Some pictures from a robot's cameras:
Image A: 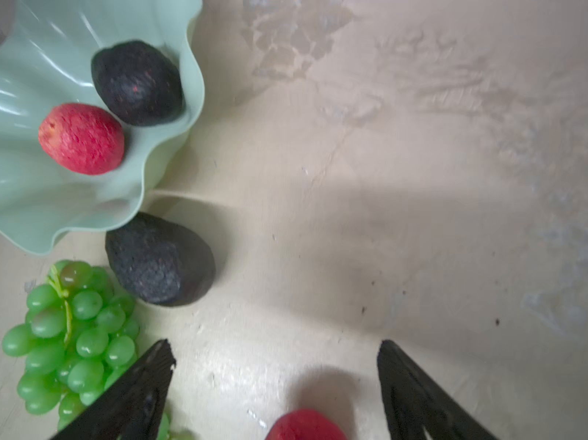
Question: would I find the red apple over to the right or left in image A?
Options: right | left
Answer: left

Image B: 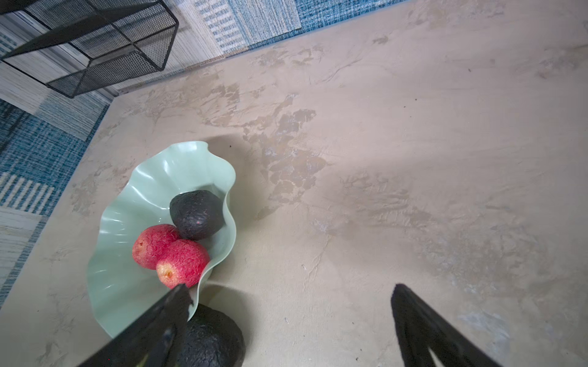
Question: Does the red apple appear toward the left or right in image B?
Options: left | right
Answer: left

